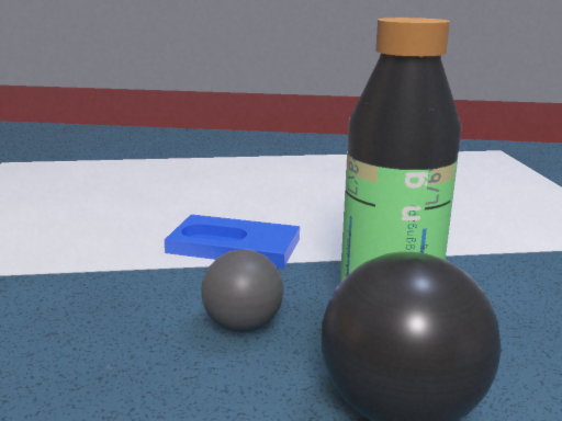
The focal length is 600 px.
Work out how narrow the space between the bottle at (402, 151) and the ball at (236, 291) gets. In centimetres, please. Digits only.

2.9

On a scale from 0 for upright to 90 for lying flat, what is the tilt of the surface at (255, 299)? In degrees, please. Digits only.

15

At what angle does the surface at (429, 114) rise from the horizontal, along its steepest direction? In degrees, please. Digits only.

67

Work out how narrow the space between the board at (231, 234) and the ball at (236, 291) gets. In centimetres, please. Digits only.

4.6

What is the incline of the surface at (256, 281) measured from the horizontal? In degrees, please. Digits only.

51

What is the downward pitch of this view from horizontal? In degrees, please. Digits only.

22

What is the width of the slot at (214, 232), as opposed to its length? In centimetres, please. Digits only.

2.1

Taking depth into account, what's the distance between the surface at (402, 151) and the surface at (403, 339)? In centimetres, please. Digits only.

8.6

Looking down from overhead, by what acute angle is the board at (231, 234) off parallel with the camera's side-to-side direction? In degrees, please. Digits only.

14

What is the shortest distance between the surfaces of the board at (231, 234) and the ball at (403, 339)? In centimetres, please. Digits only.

9.9

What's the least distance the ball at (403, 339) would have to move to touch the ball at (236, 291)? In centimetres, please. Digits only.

3.8

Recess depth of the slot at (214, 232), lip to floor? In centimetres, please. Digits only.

0.7

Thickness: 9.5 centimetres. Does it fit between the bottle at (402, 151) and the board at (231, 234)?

No.

